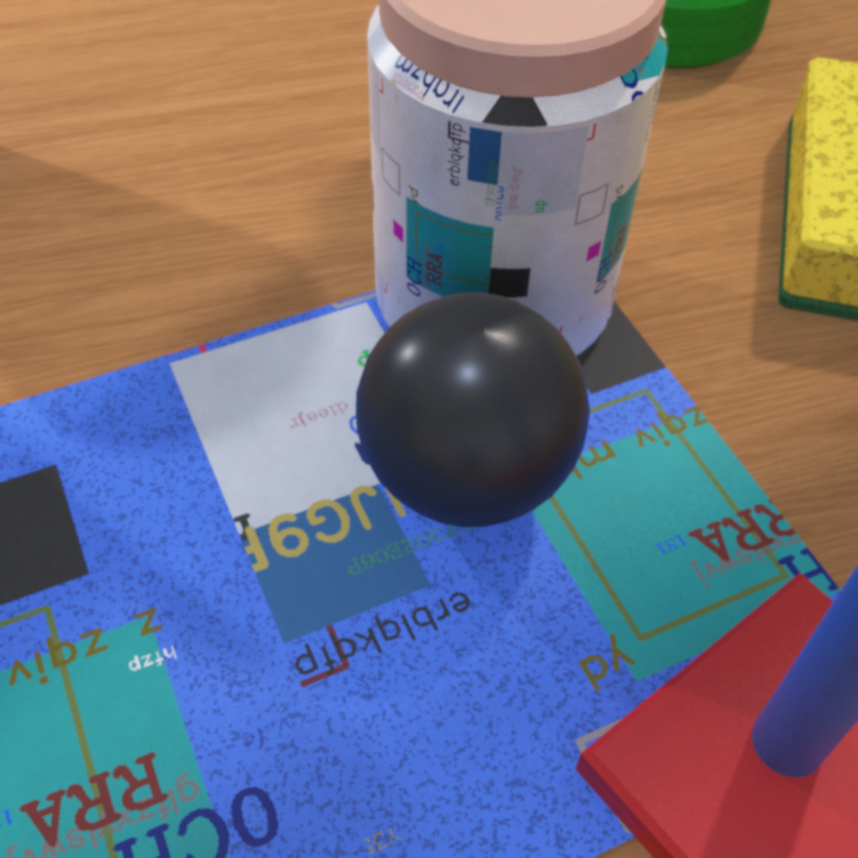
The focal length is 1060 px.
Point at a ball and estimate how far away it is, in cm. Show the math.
Pixel: (472, 409)
Edges: (420, 306), (525, 514)
Size in pixels = √((525 - 420)² + (514 - 306)²) = 233 px
Physical size ≈ 6.4 cm
Distance from the camera = focal length · physical size / size in pixels = 1060 · 6.4 / 233 = 29.1 cm
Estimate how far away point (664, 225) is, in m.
0.405
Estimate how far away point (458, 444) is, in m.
0.272
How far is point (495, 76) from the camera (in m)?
0.265
